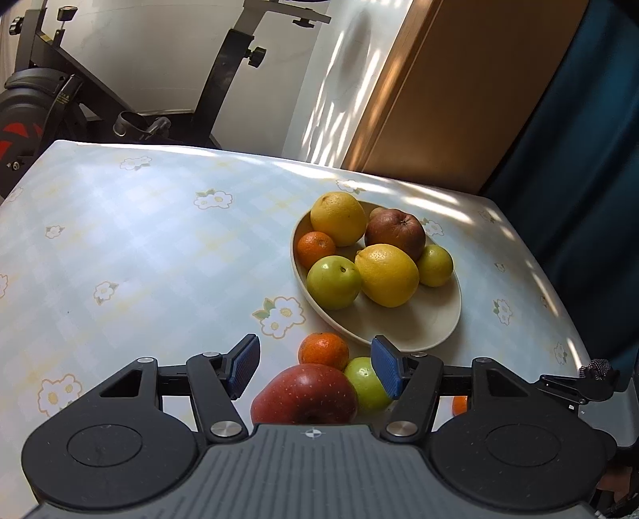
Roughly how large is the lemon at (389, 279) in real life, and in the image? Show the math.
Physical size ~ 5.9 cm
Edges: (380, 244), (397, 306)
Size in the image = sqrt((397 - 380)**2 + (306 - 244)**2) = 64 px
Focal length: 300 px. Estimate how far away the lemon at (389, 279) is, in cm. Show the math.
Distance = focal length * physical size / size in the image = 300 * 5.9 / 64 = 27.7 cm
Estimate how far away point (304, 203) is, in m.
0.37
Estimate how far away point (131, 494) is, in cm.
3.5
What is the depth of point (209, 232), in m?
0.29
